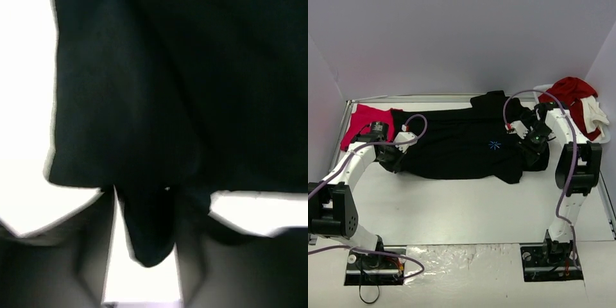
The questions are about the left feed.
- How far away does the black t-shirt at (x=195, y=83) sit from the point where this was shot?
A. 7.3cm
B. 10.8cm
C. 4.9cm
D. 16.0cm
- D
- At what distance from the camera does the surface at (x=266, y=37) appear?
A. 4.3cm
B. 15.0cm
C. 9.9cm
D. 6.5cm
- B
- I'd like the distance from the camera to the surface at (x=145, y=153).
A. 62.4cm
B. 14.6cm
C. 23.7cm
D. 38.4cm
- B
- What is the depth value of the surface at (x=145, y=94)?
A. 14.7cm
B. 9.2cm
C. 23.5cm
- A
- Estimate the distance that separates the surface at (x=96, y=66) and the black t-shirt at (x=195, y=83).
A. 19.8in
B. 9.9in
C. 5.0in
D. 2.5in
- D
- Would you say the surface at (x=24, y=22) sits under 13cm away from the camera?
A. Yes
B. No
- B
